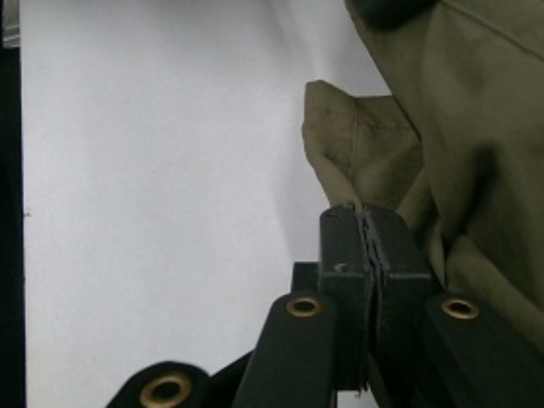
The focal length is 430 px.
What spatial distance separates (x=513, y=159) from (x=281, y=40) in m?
0.11

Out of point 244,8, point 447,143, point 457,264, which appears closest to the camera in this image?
point 457,264

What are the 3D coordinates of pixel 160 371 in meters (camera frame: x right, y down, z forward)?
(-0.015, 0.023, 0.060)

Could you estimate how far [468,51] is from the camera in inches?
6.04

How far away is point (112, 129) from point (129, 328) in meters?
0.08

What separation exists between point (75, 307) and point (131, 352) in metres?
0.03

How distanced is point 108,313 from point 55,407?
0.03m

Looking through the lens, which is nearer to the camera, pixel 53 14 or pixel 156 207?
pixel 156 207

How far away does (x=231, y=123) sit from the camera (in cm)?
17.3

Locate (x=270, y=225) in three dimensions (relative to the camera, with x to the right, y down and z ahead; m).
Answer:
(0.000, 0.008, 0.153)

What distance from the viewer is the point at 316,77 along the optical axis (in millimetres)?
176

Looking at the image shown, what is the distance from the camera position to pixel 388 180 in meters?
0.13

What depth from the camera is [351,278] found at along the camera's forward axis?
7.4cm

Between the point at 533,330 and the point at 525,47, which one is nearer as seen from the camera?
the point at 533,330

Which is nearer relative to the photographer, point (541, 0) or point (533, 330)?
point (533, 330)

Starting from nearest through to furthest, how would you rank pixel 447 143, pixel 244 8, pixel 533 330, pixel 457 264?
pixel 533 330 → pixel 457 264 → pixel 447 143 → pixel 244 8

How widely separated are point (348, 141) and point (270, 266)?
0.163 feet

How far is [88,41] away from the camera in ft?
0.67

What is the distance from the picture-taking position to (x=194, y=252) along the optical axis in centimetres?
15.3

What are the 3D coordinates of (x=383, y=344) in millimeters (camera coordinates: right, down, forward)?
(20, 25, 75)

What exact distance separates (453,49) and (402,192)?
67 millimetres

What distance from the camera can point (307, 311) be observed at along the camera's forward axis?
0.226 ft

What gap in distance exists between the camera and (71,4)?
218 millimetres
